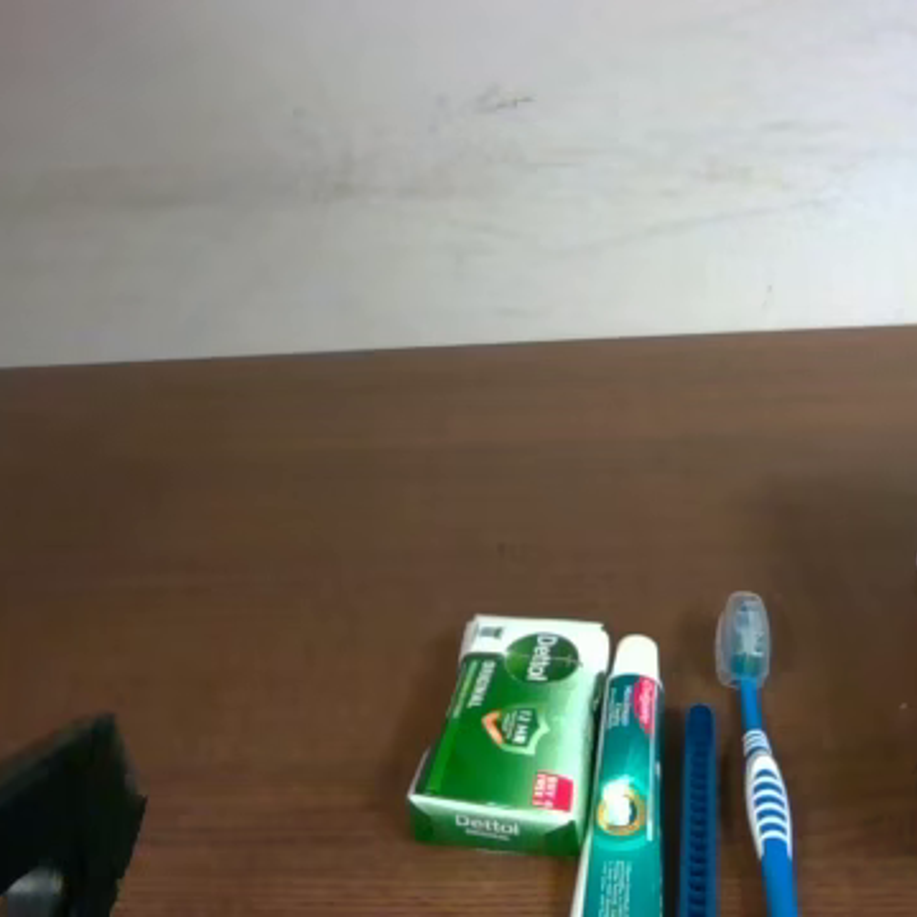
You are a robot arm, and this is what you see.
Suppose two copies of the toothpaste tube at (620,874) slid sideways at the same speed in opposite directions. Which way, right or left, is the one that exits the photo last going? -> left
Sweeping sideways from the photo's centre, which direction gets you to the edge without ever passing the toothpaste tube, left or right? -> left
